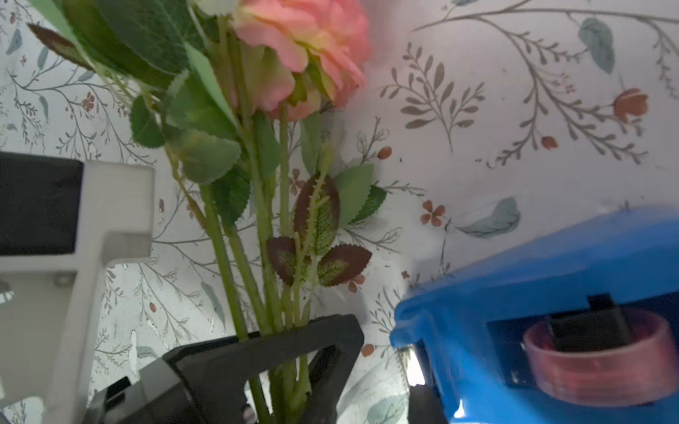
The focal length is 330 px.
pixel column 506, row 412 camera range - 11.1 centimetres
the reddish roll at column 603, row 361-pixel column 244, row 122 closer to camera - the reddish roll at column 603, row 361
closer to viewer pixel column 23, row 134 vs the blue dispenser at column 620, row 326 - the blue dispenser at column 620, row 326
pixel column 31, row 228 depth value - 10.1 centimetres
pixel column 17, row 45 ↔ the blue dispenser at column 620, row 326 distance - 52.6 centimetres
